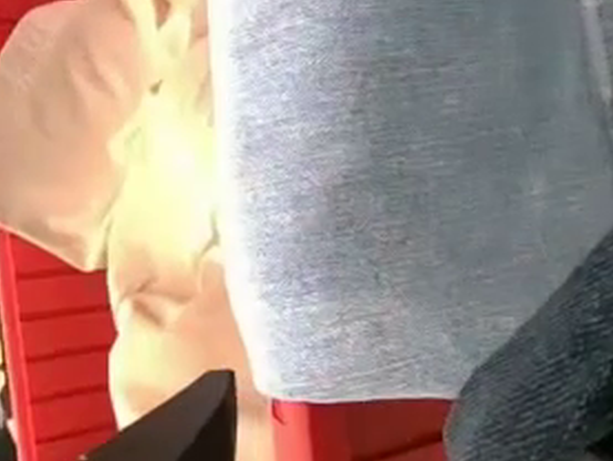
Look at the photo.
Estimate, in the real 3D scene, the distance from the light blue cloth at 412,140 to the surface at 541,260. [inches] 1.8 in
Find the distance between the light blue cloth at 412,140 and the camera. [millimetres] 179 mm
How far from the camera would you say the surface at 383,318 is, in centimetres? 17.3 cm
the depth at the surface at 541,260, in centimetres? 18.3 cm
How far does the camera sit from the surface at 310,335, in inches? 7.1 in
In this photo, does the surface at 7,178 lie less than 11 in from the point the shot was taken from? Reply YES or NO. NO
